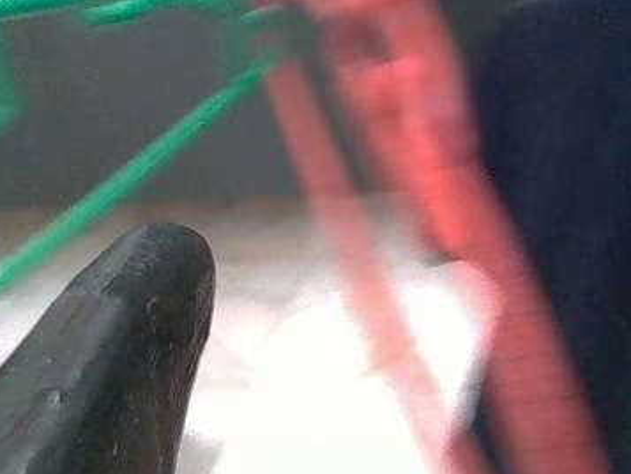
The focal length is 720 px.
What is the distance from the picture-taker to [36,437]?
6.2cm

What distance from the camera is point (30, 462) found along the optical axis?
2.40 inches

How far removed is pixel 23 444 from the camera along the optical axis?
62 millimetres

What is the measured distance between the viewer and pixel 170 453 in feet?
0.30

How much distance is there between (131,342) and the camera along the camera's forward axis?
7.4 centimetres

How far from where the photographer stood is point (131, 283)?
8.0cm

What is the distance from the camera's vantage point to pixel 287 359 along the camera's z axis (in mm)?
1081

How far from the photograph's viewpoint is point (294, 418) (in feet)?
3.32
